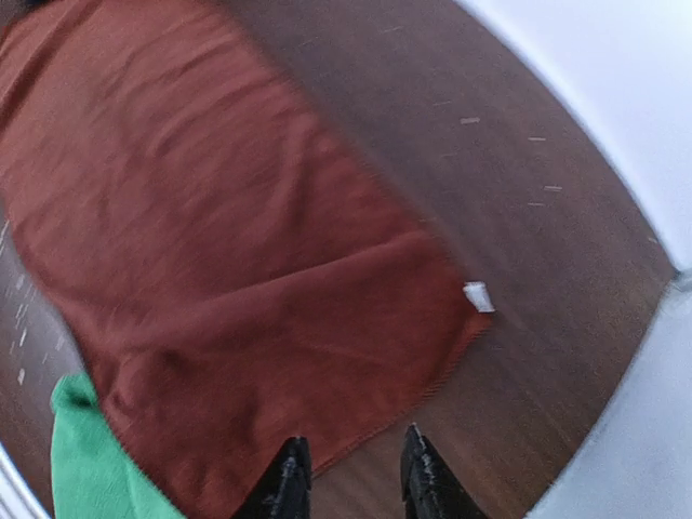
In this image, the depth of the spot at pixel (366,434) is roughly 0.249 m.
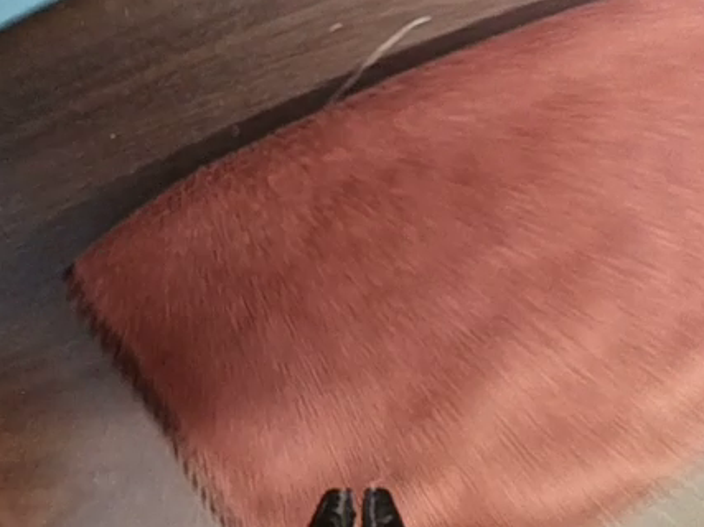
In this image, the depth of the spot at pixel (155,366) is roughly 0.128 m.
